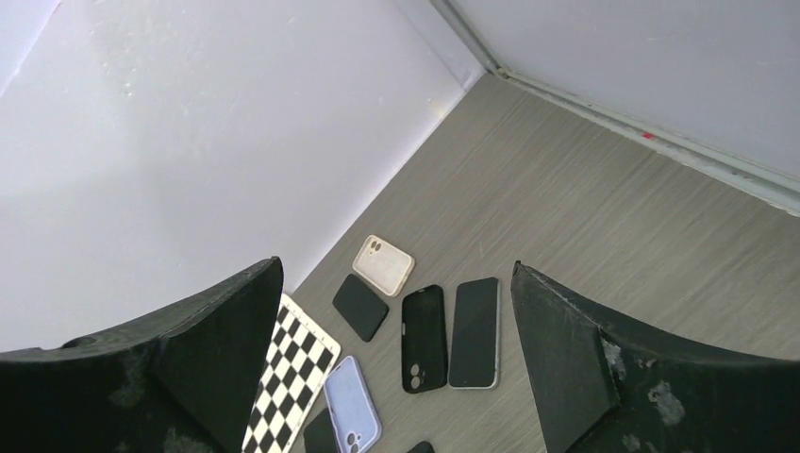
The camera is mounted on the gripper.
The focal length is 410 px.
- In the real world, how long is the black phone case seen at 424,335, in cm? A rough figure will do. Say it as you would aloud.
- fifteen centimetres
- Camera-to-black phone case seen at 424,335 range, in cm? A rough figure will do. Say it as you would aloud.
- sixty centimetres
